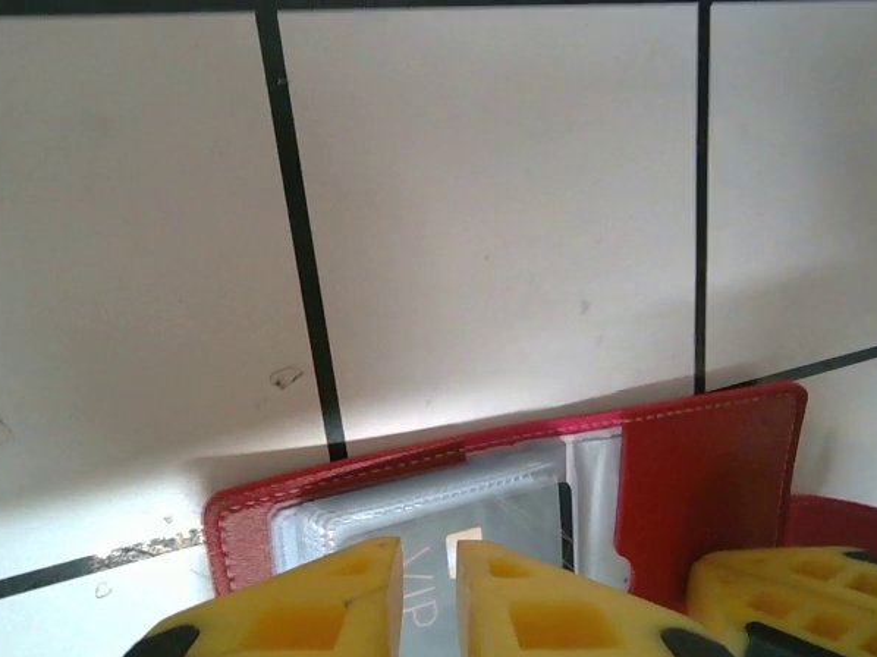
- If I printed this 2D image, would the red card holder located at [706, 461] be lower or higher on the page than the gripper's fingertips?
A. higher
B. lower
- A
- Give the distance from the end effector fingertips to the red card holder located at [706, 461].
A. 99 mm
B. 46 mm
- A
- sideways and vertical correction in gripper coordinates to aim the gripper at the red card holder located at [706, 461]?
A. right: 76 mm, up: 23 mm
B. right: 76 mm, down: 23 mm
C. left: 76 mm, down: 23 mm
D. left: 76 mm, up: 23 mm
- B
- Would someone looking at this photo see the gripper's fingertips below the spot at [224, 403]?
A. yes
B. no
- A
